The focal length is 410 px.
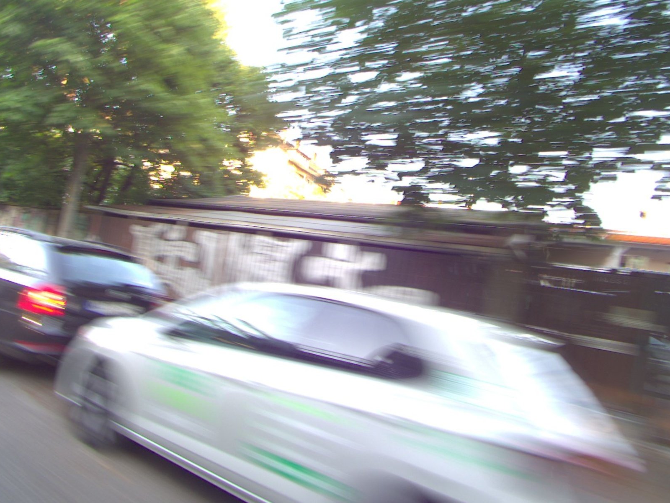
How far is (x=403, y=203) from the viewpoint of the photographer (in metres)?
4.66

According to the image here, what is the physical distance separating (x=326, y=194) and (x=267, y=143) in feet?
7.64

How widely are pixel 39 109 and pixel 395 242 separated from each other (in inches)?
284

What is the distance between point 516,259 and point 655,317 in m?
1.87

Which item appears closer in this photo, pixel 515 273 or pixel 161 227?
pixel 515 273

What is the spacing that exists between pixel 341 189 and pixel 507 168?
117 inches

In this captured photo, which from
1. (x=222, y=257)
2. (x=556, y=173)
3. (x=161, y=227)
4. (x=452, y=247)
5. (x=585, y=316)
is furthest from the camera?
(x=161, y=227)

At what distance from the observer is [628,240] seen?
25645 millimetres

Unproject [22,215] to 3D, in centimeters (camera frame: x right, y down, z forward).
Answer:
(-1119, -123, 1454)

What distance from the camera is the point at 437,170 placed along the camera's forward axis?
5170 mm

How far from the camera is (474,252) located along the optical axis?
6.25m

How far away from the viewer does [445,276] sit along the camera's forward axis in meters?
6.39

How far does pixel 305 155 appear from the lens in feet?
14.0

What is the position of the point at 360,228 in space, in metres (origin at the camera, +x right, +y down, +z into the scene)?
(0.49, -0.44, 8.20)

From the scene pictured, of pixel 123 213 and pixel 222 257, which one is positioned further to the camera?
pixel 123 213

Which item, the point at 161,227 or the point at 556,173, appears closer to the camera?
the point at 556,173

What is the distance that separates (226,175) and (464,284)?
13140mm

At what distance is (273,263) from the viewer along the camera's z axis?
8.03 m

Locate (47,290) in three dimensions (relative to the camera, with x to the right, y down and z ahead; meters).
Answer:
(-2.87, 0.37, 4.04)

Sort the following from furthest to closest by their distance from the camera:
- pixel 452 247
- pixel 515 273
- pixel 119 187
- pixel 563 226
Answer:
pixel 119 187
pixel 563 226
pixel 452 247
pixel 515 273

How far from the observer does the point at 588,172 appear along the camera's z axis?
150 inches

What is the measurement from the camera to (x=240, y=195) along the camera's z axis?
17.1 m

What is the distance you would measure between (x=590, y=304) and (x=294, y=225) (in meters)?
5.27
